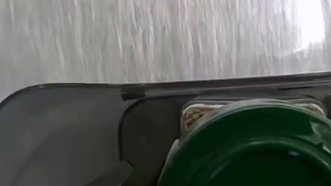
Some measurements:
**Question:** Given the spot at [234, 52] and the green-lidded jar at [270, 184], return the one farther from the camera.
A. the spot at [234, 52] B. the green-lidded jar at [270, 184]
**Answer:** A

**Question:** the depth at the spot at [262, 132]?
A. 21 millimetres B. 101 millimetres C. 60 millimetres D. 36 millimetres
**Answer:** C

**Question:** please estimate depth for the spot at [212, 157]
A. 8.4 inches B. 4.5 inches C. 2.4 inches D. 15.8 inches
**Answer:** C

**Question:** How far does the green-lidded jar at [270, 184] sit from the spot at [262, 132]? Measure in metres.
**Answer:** 0.010 metres.

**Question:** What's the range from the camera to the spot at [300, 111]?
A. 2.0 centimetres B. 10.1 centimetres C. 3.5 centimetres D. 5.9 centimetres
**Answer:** D

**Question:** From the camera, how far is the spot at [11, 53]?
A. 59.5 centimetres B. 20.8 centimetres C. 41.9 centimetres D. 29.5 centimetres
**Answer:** B

